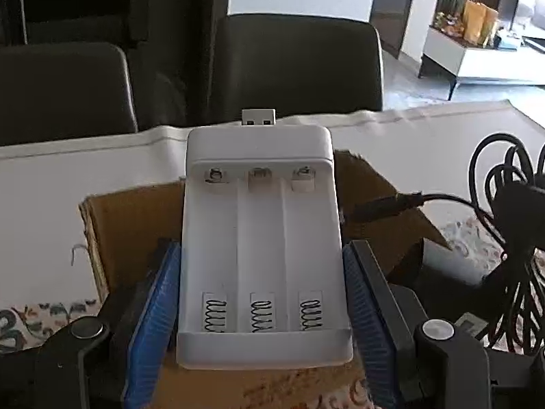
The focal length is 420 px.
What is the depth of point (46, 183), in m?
0.505
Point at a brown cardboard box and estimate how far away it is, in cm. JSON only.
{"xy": [192, 406], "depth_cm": 21.4}
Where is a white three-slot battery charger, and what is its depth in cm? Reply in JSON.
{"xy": [260, 282], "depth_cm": 11.6}
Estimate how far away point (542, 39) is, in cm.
298.6
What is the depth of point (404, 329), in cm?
7.9
